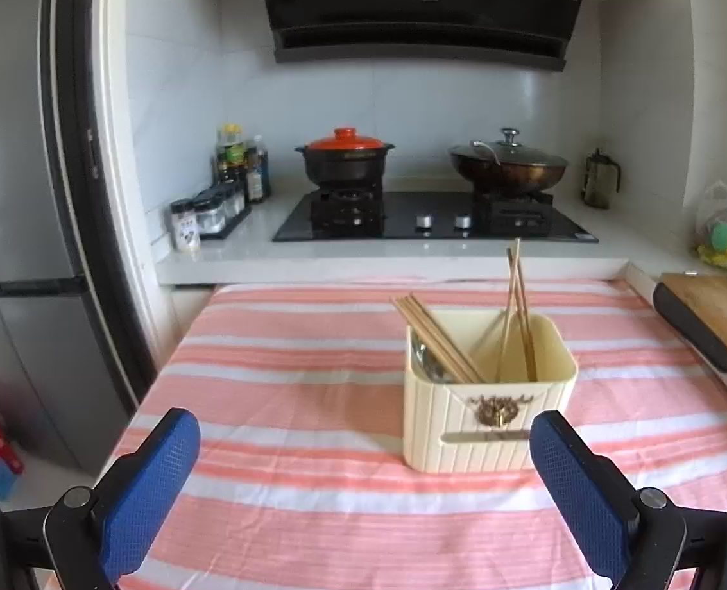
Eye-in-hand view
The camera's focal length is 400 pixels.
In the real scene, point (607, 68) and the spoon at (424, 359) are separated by 1250 mm, point to point.
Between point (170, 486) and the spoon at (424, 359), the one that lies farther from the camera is the spoon at (424, 359).
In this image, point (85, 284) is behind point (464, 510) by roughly 399 mm.
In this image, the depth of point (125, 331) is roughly 768 mm.
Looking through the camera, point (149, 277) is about 745 mm away.
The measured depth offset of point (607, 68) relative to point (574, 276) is 226 mm.
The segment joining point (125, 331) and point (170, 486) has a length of 832 mm.
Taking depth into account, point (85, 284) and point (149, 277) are 178 mm apart.
